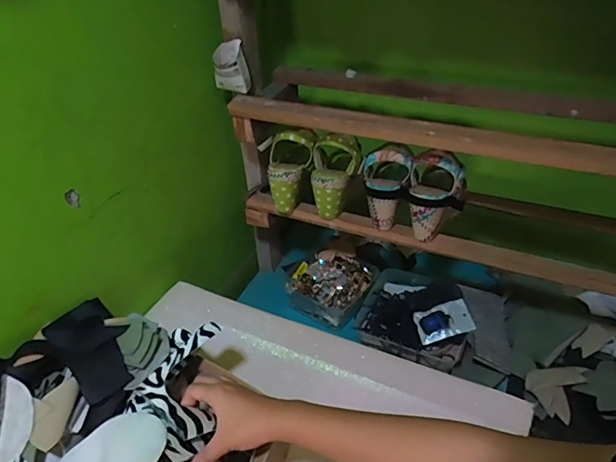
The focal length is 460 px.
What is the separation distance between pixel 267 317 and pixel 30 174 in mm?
413

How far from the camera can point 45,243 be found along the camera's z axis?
0.610 m

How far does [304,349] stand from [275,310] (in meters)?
0.374

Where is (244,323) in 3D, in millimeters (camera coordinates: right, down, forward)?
(-107, 156, 783)

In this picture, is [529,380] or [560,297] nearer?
[529,380]

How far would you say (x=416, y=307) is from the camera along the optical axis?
2.984 ft

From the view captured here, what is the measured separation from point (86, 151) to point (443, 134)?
1.632 feet

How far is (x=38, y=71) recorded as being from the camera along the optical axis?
54.7 cm

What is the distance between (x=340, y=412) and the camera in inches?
18.30

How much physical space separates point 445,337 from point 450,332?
0.045ft

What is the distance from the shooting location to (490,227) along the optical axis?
1060 mm

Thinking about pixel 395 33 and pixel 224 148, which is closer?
pixel 224 148

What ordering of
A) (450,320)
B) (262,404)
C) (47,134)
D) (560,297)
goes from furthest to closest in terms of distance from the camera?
1. (560,297)
2. (450,320)
3. (47,134)
4. (262,404)

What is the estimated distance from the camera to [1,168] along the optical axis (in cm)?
52.6

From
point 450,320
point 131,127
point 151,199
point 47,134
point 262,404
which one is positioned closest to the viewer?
point 262,404

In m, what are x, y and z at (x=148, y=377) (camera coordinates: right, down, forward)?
(-0.194, 0.178, 0.564)

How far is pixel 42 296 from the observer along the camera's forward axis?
0.621m

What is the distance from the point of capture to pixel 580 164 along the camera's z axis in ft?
1.991

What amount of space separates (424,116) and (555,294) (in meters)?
0.460

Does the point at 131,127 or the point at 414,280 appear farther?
the point at 414,280

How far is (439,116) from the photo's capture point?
3.250 feet

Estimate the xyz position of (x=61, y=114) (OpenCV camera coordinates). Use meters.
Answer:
(-0.311, -0.148, 0.586)

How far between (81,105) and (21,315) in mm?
283
